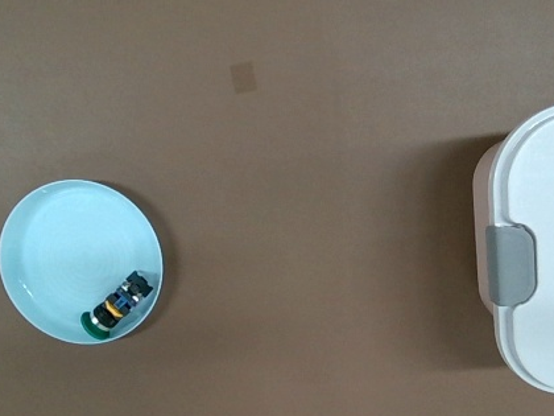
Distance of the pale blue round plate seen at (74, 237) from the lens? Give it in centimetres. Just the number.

57.4

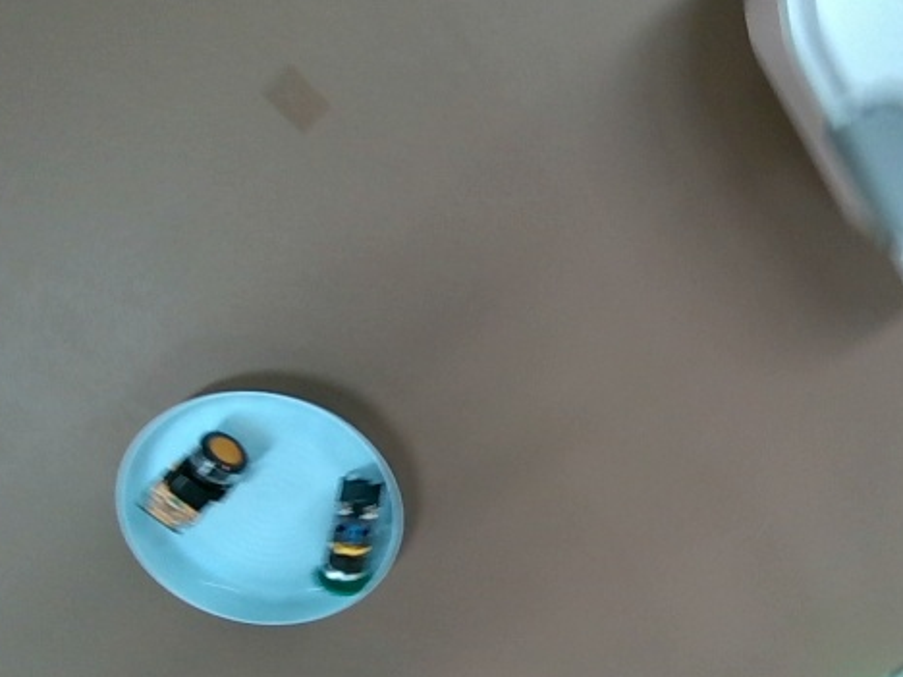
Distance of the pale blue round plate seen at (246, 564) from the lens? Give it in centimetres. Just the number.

54.6

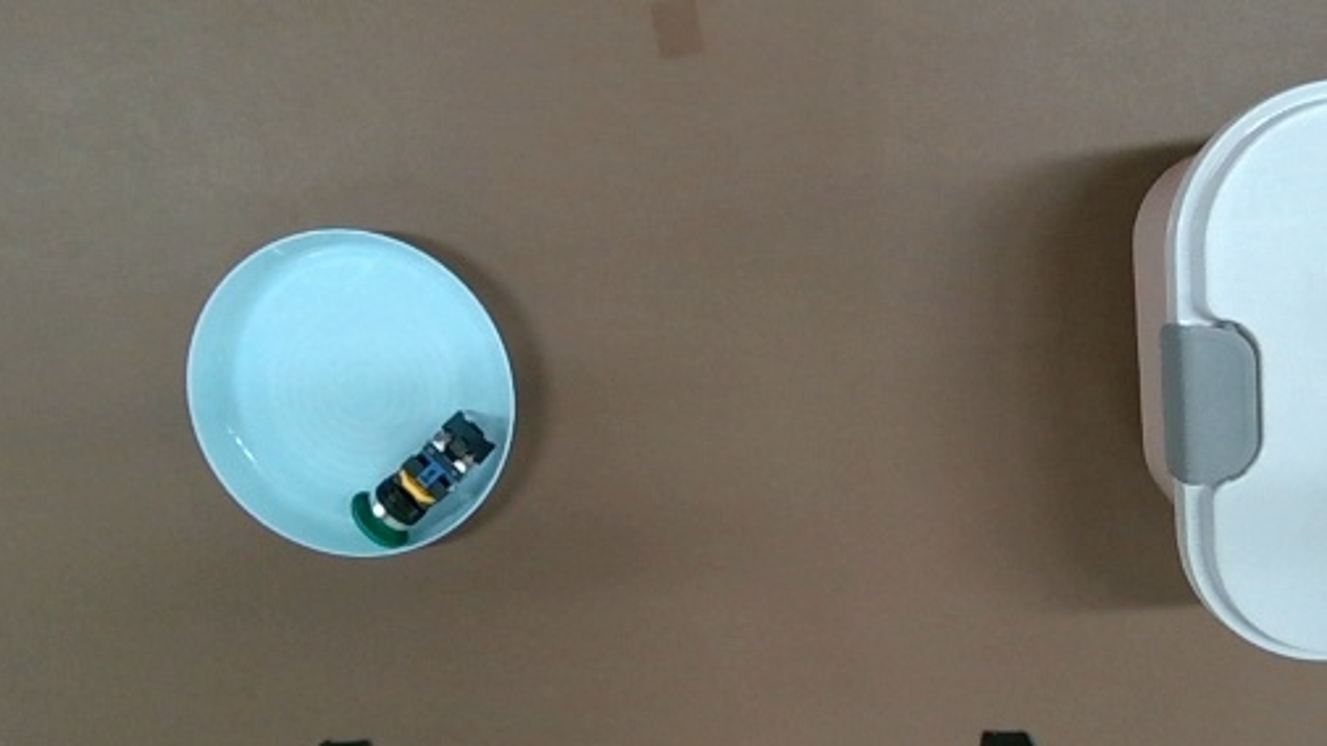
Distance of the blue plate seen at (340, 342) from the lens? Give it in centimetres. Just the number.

57.3

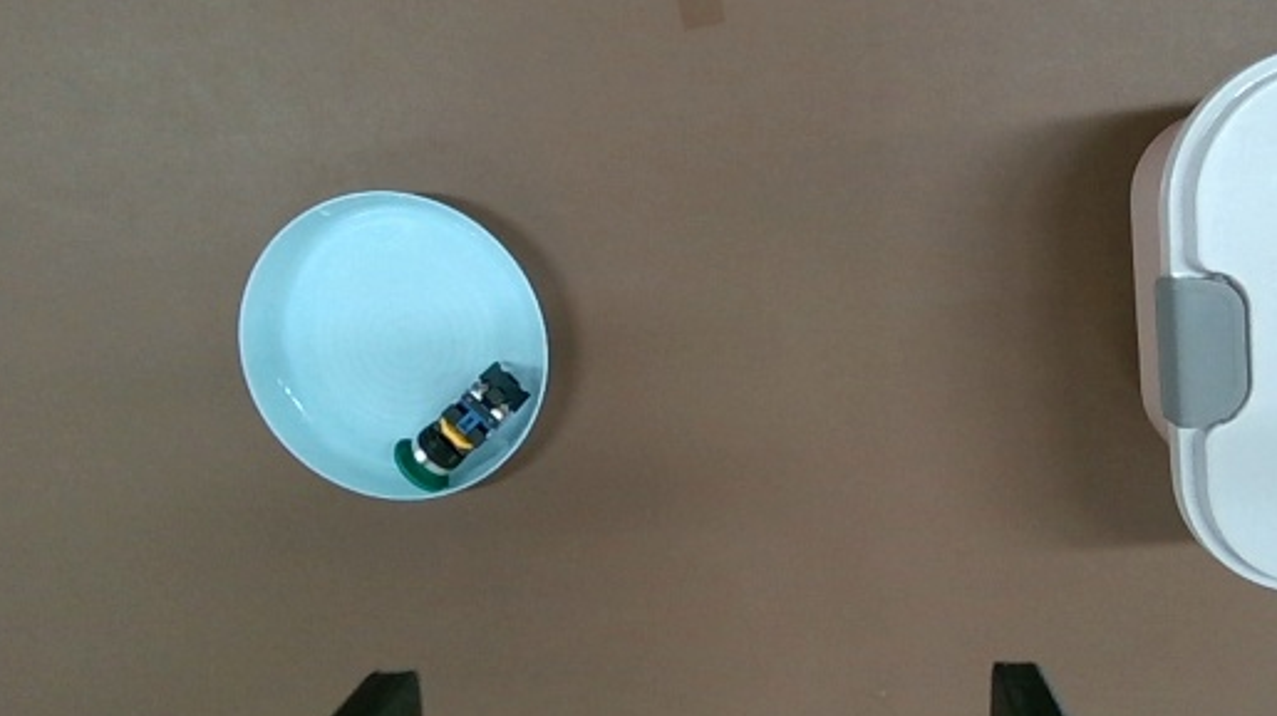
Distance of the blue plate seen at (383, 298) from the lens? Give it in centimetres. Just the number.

57.4

